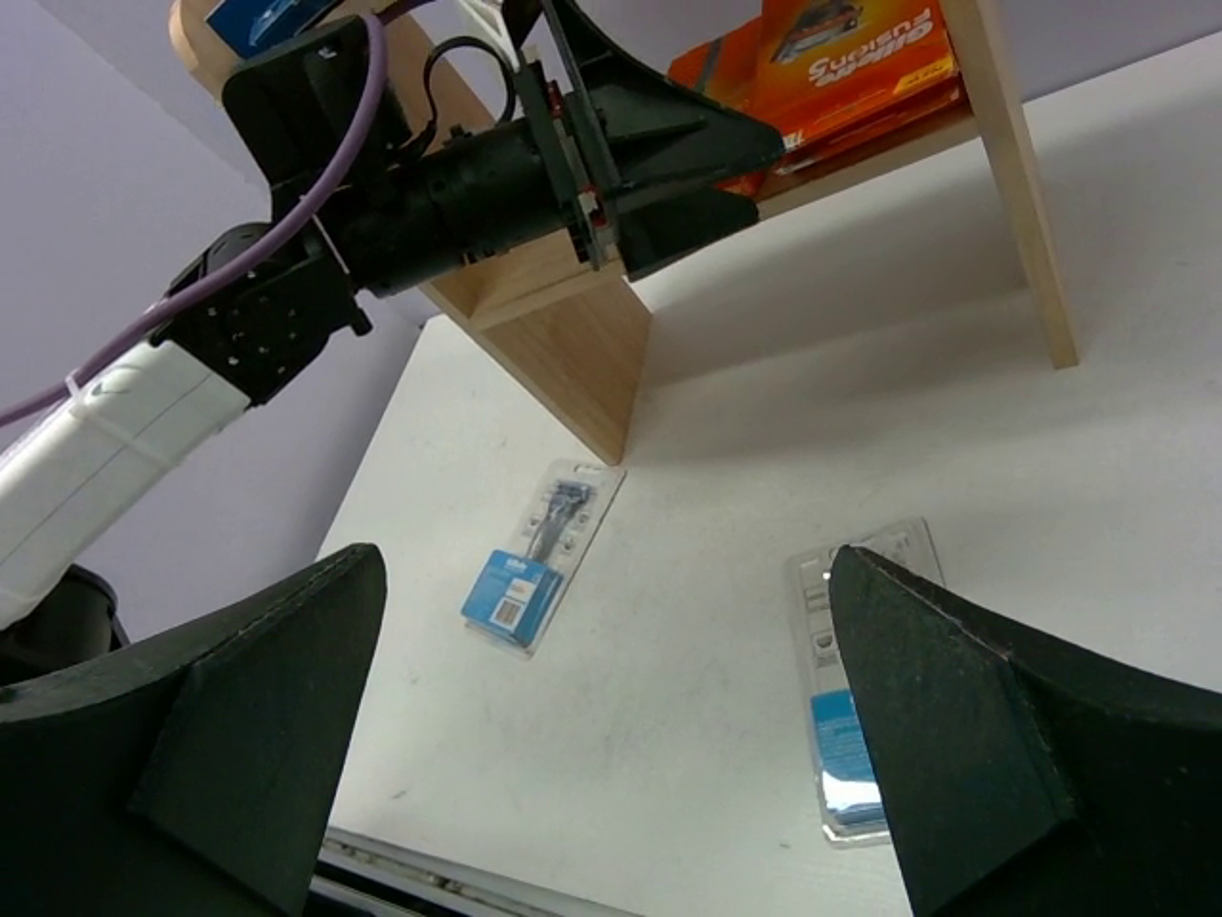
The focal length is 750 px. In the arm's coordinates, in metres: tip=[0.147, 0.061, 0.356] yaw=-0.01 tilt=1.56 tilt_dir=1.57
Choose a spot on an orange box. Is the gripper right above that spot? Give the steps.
Orange box: pixel (837, 62)
Where the gripper would land: (1018, 862)
Gap right in the image ≈ 0.075 m (measured in the arm's xy plane; from this camera angle, the point appears left of the landing spot)
Gap up in the image ≈ 0.327 m
Image right, in the arm's axes = (cos(yaw), sin(yaw)) = (cos(-0.01), sin(-0.01)) = (1.000, -0.010)
Image up, in the arm's axes = (-sin(yaw), cos(yaw)) = (0.010, 1.000)
Move = gap right × image right + gap up × image up = 0.075 × (1.000, -0.010) + 0.327 × (0.010, 1.000) = (0.078, 0.326) m
Target = tip + move = (0.147, 0.061) + (0.078, 0.326) = (0.225, 0.387) m
Length of the move = √(0.078² + 0.326²) = 0.335 m
Lined up (within 0.02 m)? 0.335 ≥ 0.02, so no
